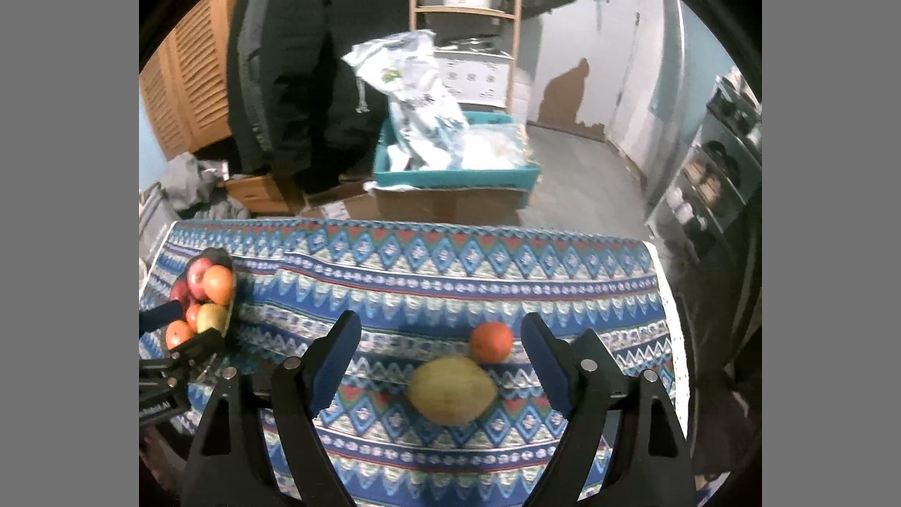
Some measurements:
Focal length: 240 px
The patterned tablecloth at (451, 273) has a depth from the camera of 30.2 cm.
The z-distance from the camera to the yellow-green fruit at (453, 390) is 17.9 cm.
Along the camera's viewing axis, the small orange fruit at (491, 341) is 22.5 cm out.
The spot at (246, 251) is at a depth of 31.7 cm.
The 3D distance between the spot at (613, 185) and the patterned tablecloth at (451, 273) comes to 126.6 cm.
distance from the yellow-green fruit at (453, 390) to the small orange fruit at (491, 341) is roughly 6.8 cm
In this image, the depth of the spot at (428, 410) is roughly 17.5 cm.
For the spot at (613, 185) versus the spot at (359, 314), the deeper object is the spot at (613, 185).
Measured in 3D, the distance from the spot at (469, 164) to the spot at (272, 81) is 48.7 cm.
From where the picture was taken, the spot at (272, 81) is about 31.9 cm away.
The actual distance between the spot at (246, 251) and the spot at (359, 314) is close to 25.5 cm.
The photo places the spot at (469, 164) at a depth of 48.4 cm.
